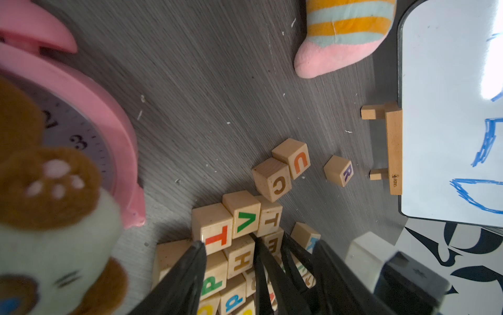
Looking at the image, how far left or right of the fingertips is the block @ column 290, row 152?
Options: left 1.5 in | right 1.5 in
right 1.5 in
Say whether the arm needs to shift left or right to align with the pink plush toy.
Options: right | left
right
Where is the pink plush toy vertically relative to where my hand is pointing, in the wrist camera image?
Options: up 4.3 in | down 4.3 in
up 4.3 in
What's the offset between my fingertips and the wooden easel, per axis of my own frame?
Options: left 7.6 in; up 0.8 in; forward 7.4 in | right 7.6 in; down 0.8 in; forward 7.4 in | left 7.6 in; down 0.8 in; forward 7.4 in | right 7.6 in; up 0.8 in; forward 7.4 in
right 7.6 in; up 0.8 in; forward 7.4 in
